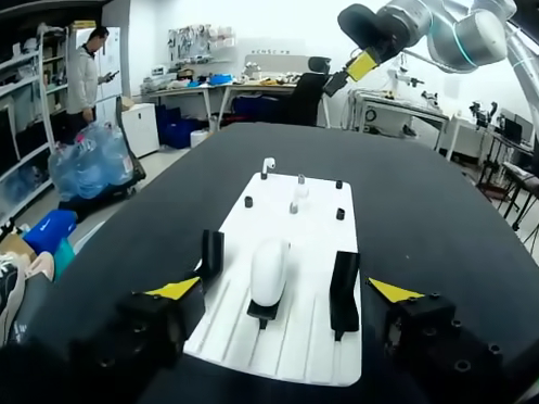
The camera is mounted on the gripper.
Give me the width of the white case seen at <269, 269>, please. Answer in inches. I'd estimate 1.0 in.
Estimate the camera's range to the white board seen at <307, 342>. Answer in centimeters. Somewhere near 15.2 cm.
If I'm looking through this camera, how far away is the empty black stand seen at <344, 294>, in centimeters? Estimated at 16.7 cm.
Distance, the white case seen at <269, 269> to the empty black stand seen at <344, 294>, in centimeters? Straight line: 6.4 cm.
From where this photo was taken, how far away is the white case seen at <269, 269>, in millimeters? Close to 158 mm.
